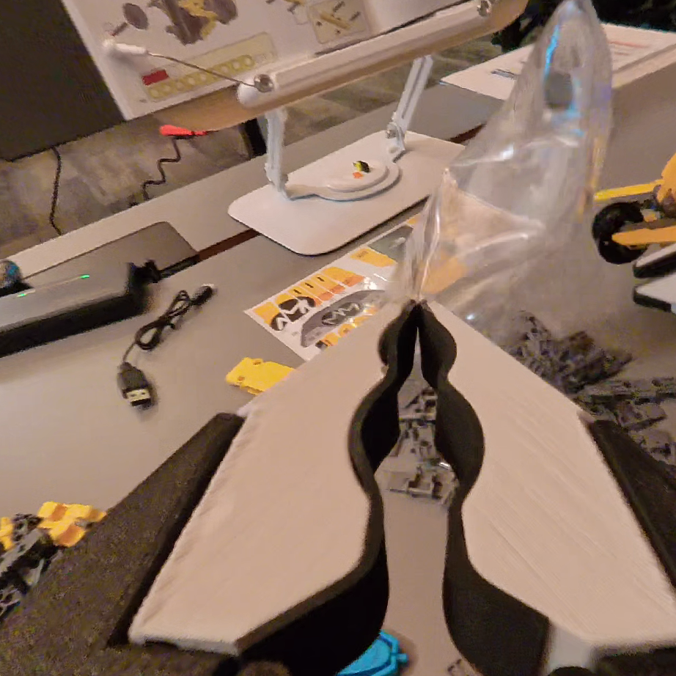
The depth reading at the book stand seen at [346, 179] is 588 mm.
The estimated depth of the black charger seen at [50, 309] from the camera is 495 mm.
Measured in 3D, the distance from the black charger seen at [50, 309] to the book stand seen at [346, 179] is 280 mm.
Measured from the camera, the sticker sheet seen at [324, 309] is 447 mm away.
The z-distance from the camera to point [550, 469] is 81 mm.
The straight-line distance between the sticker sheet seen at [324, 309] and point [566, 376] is 195 mm.
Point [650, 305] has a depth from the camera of 221 mm.
